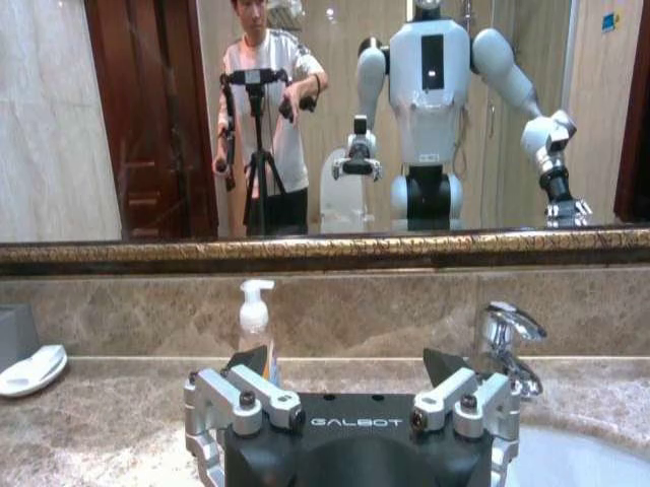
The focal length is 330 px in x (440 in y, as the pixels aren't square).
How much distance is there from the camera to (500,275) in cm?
56.4

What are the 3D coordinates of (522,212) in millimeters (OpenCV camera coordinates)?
(1386, -182, 2360)

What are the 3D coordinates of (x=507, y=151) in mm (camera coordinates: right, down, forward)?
(1375, -548, 2544)

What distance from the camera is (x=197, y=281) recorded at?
60.8cm

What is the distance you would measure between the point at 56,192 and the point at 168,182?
98.0 cm

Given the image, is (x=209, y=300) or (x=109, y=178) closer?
(x=209, y=300)

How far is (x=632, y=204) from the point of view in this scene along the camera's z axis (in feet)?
5.099

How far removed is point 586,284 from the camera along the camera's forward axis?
55.6cm

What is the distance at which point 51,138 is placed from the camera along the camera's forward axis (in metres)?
1.001

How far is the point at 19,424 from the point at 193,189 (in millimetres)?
1593

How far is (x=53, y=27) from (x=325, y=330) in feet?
3.636

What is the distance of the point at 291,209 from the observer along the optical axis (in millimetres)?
1239

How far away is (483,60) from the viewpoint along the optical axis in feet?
2.419

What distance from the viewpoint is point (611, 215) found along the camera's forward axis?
166.4 cm

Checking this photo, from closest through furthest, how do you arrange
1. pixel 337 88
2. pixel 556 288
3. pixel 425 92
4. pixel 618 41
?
1. pixel 556 288
2. pixel 425 92
3. pixel 618 41
4. pixel 337 88

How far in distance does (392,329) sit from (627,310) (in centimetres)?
39.5

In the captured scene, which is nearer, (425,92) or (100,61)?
(425,92)

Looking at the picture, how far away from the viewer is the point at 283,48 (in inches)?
44.28

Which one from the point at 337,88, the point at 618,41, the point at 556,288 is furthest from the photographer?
the point at 337,88

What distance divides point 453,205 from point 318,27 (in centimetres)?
237.9

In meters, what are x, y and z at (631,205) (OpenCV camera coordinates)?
(1.428, -0.144, 1.558)

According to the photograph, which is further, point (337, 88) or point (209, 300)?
point (337, 88)

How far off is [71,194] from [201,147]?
0.929 metres
